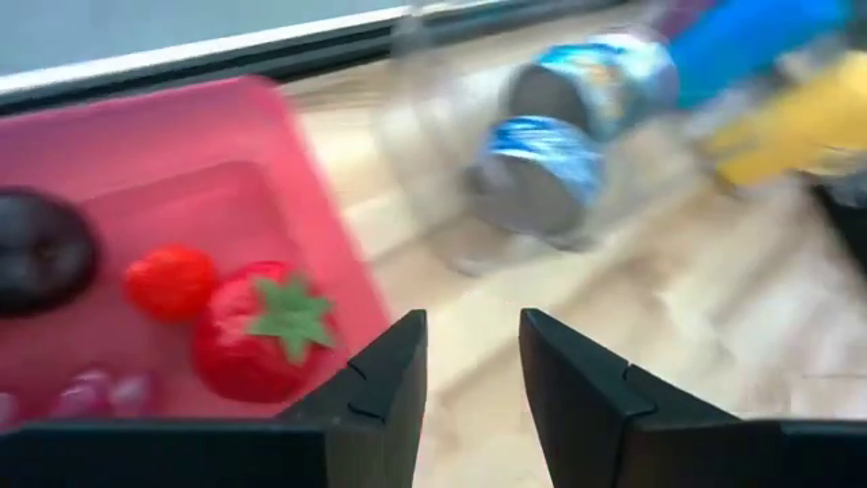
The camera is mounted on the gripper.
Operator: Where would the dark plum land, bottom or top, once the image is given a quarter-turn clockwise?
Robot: Top.
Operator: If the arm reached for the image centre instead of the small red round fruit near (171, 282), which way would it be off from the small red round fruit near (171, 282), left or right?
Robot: Right.
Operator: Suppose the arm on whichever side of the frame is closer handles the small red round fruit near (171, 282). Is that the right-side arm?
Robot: No.
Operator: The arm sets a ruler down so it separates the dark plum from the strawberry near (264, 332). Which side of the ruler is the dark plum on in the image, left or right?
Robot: Left.
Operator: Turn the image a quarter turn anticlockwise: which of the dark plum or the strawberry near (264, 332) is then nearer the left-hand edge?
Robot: The dark plum.
